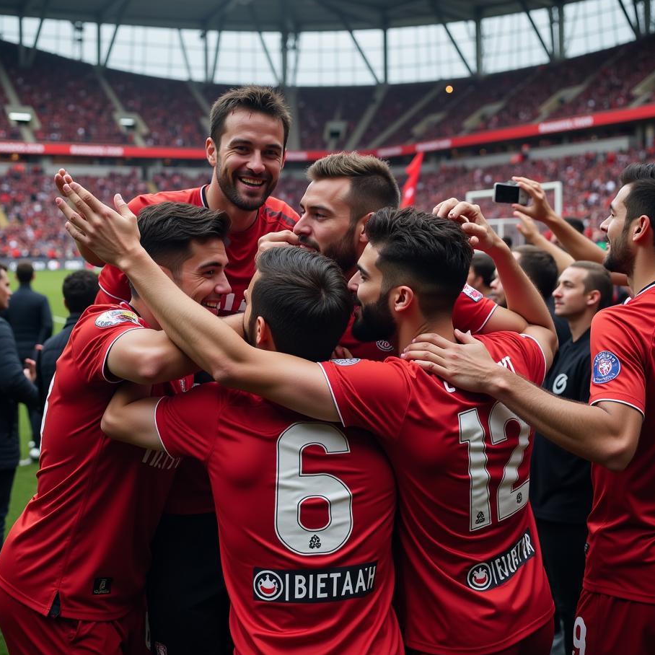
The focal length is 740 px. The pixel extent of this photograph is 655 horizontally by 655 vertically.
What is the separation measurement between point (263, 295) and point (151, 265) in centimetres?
45

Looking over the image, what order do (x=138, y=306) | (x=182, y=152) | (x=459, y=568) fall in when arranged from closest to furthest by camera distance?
(x=459, y=568), (x=138, y=306), (x=182, y=152)

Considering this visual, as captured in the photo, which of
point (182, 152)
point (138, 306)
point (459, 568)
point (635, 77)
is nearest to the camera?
point (459, 568)

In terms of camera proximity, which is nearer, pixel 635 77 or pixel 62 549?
pixel 62 549

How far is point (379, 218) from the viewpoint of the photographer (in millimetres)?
2685

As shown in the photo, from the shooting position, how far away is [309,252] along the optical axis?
8.18 feet

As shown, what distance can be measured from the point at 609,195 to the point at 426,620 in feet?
106

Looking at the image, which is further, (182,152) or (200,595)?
(182,152)

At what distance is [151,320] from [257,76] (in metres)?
52.9

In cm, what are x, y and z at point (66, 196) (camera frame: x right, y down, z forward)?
(-90, -45, 257)

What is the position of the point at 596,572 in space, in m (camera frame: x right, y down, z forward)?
(1.14, 1.04, 3.11)

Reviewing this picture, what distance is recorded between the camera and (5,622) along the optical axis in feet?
9.51

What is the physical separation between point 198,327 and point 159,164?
154 ft

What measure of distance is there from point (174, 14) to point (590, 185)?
2763 cm

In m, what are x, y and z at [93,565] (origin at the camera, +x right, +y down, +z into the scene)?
(-0.88, 0.90, 2.81)

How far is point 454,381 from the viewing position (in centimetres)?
244

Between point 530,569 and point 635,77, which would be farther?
point 635,77

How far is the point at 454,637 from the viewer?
2407 millimetres

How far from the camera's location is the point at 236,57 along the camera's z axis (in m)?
52.4

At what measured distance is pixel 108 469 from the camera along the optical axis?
2.82m

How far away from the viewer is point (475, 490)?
246cm

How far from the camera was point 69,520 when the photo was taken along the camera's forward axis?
2.83 m

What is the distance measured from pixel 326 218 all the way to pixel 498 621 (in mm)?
1767
